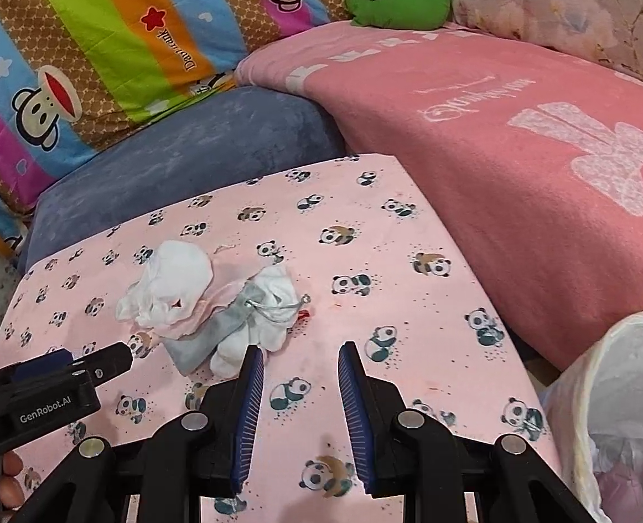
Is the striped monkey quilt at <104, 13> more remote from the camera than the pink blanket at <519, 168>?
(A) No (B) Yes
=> B
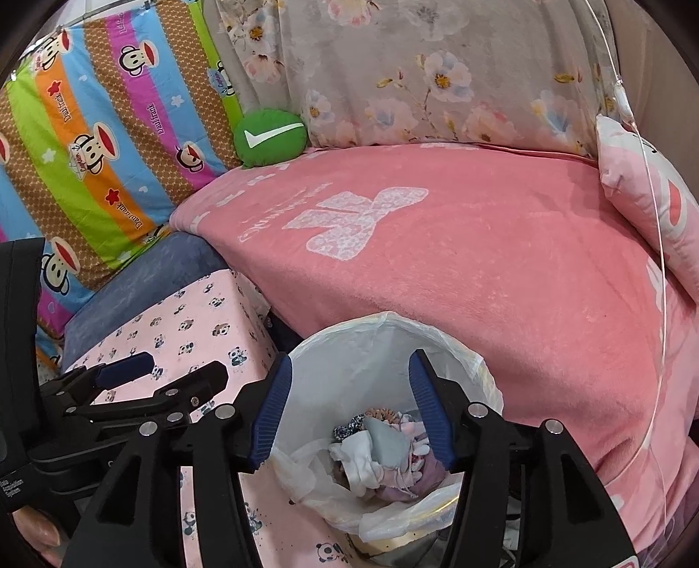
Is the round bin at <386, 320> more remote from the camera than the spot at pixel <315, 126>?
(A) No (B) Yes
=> A
